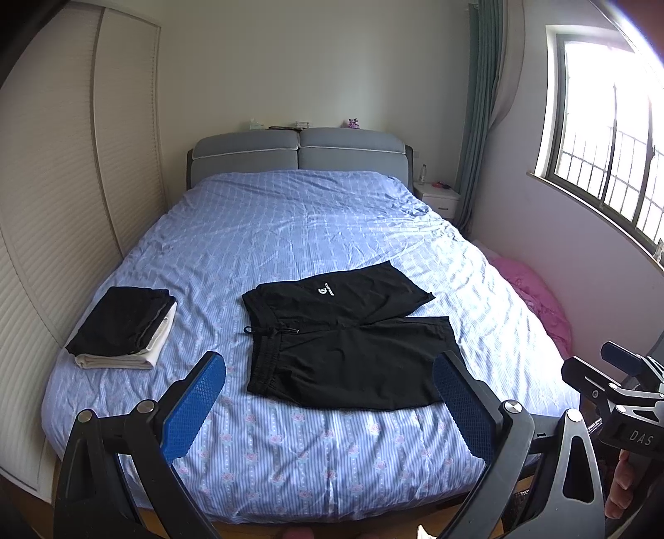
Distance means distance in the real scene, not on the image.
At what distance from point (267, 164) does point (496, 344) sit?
188.9 cm

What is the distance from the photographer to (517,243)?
154.1 centimetres

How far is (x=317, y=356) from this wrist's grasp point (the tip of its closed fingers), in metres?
0.478

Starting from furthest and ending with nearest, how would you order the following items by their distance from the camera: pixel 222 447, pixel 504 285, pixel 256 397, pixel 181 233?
pixel 181 233
pixel 504 285
pixel 256 397
pixel 222 447

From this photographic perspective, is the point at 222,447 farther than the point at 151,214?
No

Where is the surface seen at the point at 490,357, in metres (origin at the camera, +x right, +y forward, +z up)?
(0.411, 0.538, -0.190)

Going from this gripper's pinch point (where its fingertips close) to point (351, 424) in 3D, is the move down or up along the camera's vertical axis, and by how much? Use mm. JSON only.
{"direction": "down", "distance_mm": 257}

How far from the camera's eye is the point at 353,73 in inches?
66.11

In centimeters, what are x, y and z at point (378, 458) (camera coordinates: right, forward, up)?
(9.6, 40.6, -34.0)

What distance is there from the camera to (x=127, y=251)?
1537 mm

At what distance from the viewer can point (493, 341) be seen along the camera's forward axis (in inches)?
22.82

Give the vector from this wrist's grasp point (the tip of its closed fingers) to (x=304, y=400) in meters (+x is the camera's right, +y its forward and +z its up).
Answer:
(-0.051, 0.374, -0.216)

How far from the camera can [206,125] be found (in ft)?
5.956

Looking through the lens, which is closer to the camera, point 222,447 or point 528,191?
point 222,447

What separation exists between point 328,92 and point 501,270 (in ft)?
6.564

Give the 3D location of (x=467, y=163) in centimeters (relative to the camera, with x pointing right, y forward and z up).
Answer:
(126.8, 191.4, 109.5)

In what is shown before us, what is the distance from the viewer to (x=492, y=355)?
0.540m

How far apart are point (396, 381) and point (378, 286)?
1.133 ft

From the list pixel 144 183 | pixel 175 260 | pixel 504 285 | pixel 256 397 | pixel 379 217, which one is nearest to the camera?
pixel 256 397

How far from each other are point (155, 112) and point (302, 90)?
140.2cm

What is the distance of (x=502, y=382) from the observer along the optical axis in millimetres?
474

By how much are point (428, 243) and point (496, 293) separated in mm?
422

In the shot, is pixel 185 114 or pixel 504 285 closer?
pixel 504 285

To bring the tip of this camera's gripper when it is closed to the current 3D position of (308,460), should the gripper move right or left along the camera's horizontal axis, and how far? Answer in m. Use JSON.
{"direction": "left", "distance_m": 0.039}

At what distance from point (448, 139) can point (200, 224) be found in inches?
90.78

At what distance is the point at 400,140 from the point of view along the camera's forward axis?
195.3 cm

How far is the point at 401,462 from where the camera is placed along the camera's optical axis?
1.305 feet
